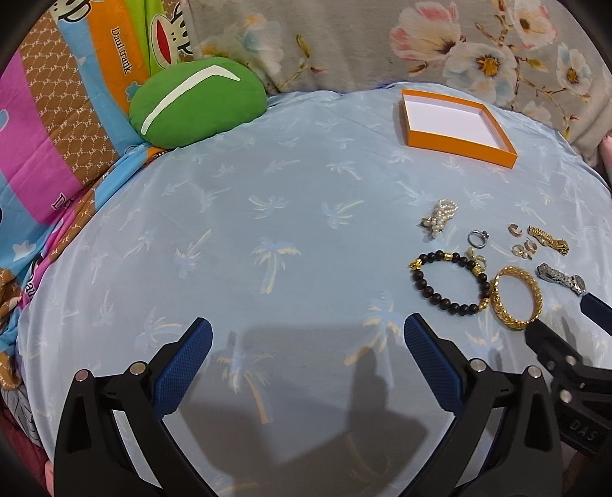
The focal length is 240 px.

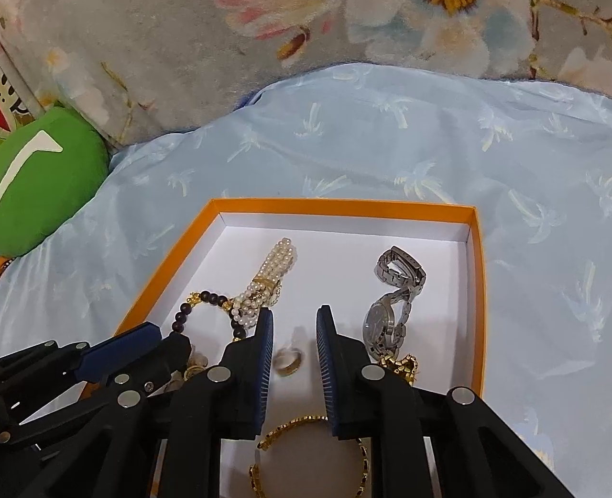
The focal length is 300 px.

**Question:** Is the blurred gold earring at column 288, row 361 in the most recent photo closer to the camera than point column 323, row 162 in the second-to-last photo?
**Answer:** yes

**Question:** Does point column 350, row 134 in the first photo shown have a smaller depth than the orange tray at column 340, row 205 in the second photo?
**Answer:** no

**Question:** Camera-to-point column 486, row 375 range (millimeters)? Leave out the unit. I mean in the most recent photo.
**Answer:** 123

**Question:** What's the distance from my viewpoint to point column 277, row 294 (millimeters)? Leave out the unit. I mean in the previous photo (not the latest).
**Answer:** 171

